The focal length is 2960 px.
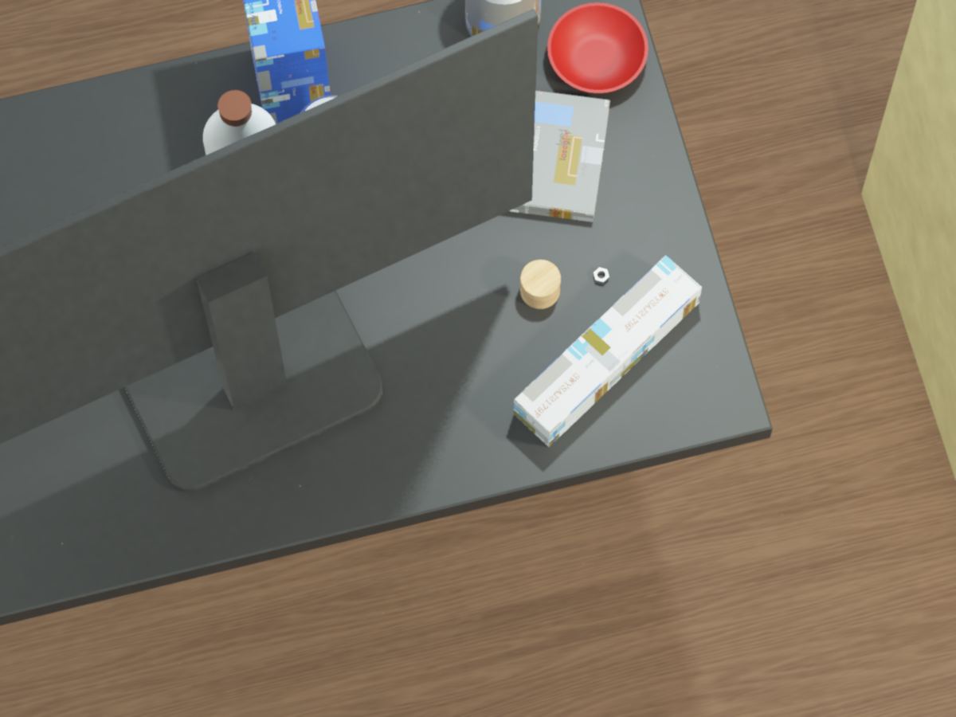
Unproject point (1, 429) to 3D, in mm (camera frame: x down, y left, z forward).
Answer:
(62, 422, 2626)

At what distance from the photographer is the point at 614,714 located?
11.480 ft

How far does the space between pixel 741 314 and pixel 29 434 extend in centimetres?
117.7

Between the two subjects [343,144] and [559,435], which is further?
[559,435]

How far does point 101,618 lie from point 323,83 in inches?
38.84

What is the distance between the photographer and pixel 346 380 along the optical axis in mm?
2785

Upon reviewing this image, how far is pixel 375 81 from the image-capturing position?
2.373 m

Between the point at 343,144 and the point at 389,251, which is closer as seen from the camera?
the point at 343,144

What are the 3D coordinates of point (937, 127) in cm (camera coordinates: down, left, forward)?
(-25.7, -51.0, 329.2)

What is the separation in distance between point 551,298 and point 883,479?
92.5 cm

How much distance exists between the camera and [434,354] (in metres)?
2.805

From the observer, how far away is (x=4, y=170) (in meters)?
2.875

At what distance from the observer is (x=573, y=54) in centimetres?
291.2

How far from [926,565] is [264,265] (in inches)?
49.78

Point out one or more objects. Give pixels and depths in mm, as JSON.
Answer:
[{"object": "monitor", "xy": [263, 260], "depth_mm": 2569}, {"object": "bowl", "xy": [597, 48], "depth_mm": 2914}]

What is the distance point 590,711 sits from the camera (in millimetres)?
3500

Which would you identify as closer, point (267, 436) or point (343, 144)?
point (343, 144)

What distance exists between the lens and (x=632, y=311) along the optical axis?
2775 mm
